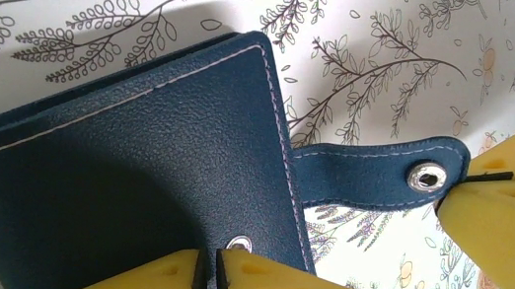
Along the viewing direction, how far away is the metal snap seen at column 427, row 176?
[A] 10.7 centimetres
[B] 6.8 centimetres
A

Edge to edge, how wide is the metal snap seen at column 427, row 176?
1.0 centimetres

